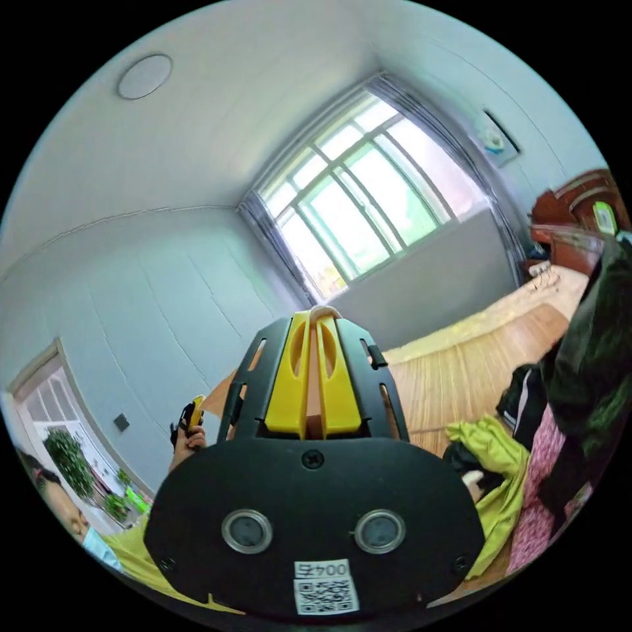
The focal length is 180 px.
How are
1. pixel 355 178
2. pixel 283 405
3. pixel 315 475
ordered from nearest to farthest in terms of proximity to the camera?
pixel 315 475
pixel 283 405
pixel 355 178

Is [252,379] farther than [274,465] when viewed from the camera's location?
Yes

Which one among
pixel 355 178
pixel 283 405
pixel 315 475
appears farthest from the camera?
pixel 355 178

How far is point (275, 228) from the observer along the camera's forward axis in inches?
82.33

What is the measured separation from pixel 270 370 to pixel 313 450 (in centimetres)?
4.1

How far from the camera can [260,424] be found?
0.06 metres

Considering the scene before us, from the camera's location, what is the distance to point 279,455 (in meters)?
0.04

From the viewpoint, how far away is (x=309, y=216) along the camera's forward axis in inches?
79.50

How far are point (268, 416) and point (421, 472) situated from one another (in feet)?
0.18

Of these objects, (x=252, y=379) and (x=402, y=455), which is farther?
(x=252, y=379)

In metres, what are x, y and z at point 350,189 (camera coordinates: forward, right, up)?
(1.680, 0.366, 1.412)

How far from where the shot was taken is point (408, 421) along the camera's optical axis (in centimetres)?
79.6

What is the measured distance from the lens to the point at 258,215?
209.4 cm

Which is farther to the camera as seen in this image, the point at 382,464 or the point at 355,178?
the point at 355,178

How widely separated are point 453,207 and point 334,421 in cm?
221.7

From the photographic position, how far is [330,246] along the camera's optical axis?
2090 millimetres

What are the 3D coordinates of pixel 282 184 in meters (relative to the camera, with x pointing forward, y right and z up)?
(1.934, -0.435, 1.728)

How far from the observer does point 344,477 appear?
0.04 metres

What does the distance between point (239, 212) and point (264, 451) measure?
2.80 metres

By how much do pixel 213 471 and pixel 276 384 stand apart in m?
0.04

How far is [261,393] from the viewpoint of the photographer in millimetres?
70

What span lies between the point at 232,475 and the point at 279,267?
2.42m

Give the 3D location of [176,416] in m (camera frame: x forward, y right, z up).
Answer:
(0.963, -0.972, -0.659)
